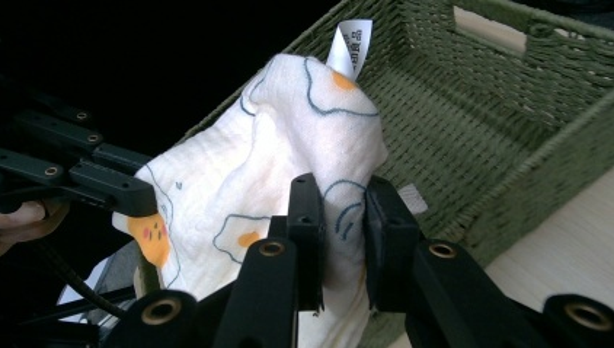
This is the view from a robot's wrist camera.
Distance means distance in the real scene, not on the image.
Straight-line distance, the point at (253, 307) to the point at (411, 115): 36 centimeters.
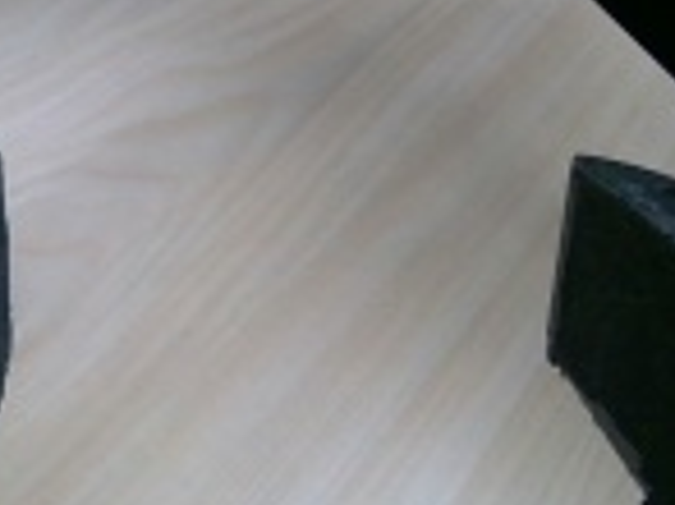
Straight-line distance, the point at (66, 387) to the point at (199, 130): 10 centimeters.
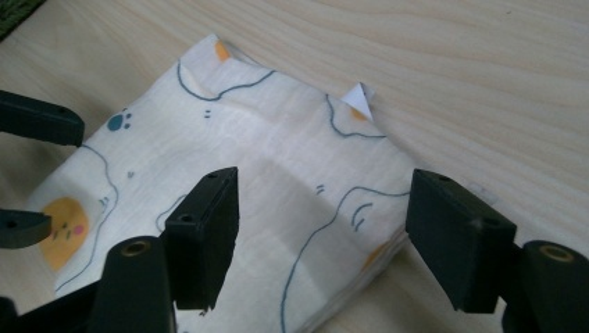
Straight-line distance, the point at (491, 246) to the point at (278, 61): 14 centimeters.
